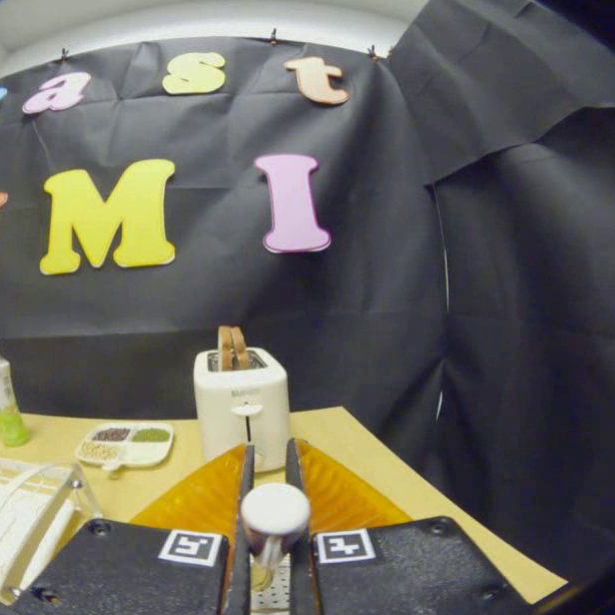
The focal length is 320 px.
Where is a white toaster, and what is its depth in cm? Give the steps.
Position in the image: (243, 395)
Endpoints: (198, 413), (289, 406)
Apparent span = √((289 − 198)² + (413 − 406)²) = 91 px
Actual span ≈ 11.7 cm
Depth = focal length × actual span / apparent span = 320 × 11.7 / 91 = 41.1 cm
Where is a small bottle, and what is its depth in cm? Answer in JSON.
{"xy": [16, 435], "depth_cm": 40.4}
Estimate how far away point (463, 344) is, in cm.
72.5
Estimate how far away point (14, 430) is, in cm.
40.4
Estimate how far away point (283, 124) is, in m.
0.769
